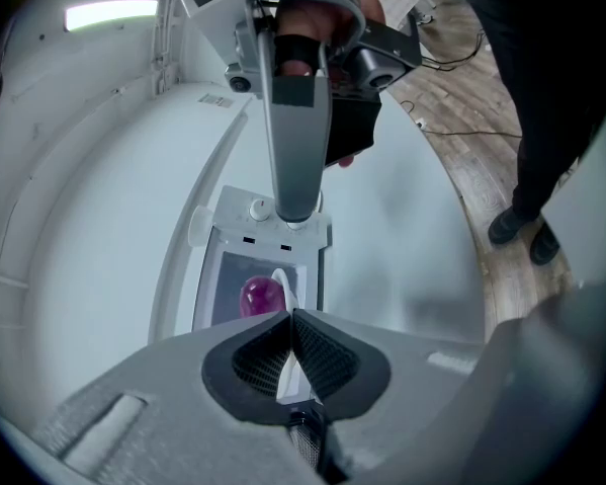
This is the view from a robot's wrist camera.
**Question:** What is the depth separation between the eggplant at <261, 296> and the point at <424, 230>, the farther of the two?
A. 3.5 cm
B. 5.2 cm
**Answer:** A

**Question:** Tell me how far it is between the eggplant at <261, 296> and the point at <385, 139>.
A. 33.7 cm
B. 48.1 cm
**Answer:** A

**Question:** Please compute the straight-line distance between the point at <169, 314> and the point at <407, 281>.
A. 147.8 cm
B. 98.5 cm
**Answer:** A

